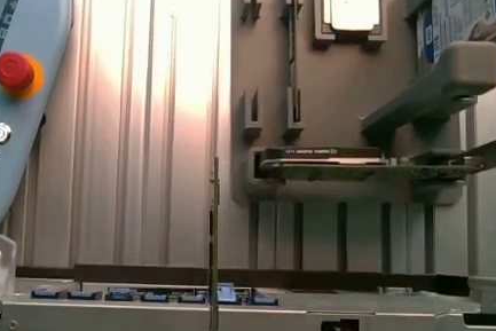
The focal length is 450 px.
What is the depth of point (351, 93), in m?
0.406
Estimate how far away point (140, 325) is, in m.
0.228
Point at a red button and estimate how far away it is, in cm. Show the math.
Position in the image: (14, 71)
Opposite edges: (1, 84), (27, 58)
Size in the image = √((27 − 1)² + (84 − 58)²) = 37 px
True size ≈ 2.9 cm
Depth = focal length × true size / size in the image = 450 × 2.9 / 37 = 35.3 cm
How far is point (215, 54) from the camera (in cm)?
41.4
